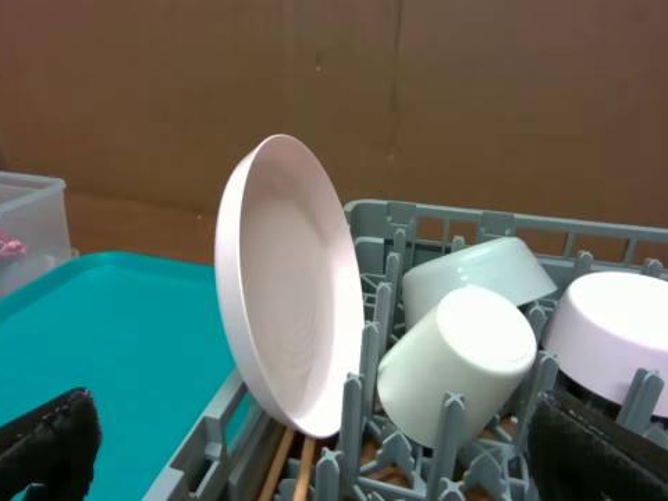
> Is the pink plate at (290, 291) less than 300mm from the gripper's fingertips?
yes
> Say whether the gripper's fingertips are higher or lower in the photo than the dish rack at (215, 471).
higher
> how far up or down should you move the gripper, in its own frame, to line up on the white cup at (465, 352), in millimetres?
down by 72mm
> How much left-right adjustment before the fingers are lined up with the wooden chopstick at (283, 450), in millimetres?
left by 18mm
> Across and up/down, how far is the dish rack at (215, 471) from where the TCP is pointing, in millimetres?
left by 44mm, down by 106mm
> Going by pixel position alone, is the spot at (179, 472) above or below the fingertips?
below
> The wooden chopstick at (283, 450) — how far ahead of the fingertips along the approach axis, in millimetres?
about 125mm
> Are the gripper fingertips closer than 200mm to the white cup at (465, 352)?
yes
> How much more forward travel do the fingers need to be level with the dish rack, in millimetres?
about 72mm
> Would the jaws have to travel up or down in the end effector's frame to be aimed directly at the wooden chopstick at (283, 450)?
down
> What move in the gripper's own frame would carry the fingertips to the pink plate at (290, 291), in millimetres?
left by 16mm, down by 80mm, forward by 191mm
